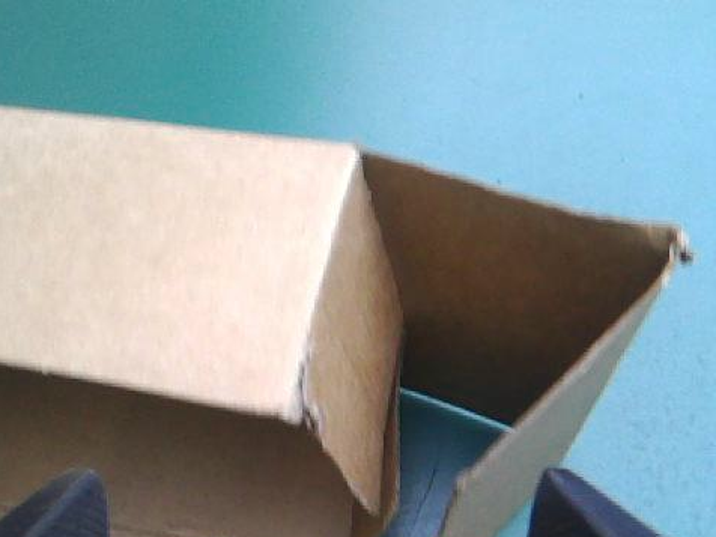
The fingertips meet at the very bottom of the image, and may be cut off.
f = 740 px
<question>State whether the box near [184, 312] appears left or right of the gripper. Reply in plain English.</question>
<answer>That's left.</answer>
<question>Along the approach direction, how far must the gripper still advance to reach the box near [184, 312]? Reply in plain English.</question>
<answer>I'd say 103 mm.</answer>
